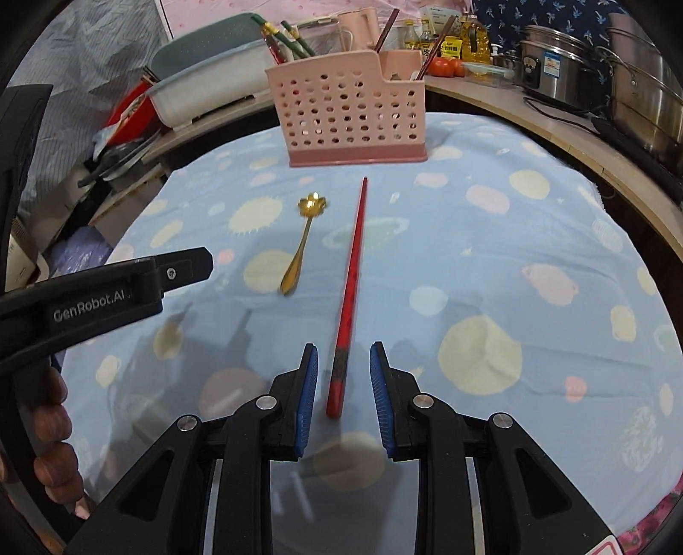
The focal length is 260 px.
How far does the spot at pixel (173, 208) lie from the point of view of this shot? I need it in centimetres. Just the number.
32.7
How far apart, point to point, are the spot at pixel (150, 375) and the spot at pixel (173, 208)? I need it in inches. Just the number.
10.8
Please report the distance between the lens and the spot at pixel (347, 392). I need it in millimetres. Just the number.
137
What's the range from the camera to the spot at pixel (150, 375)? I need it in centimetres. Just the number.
15.8
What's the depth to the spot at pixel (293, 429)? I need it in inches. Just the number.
2.7
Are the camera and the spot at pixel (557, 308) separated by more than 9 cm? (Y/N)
Y
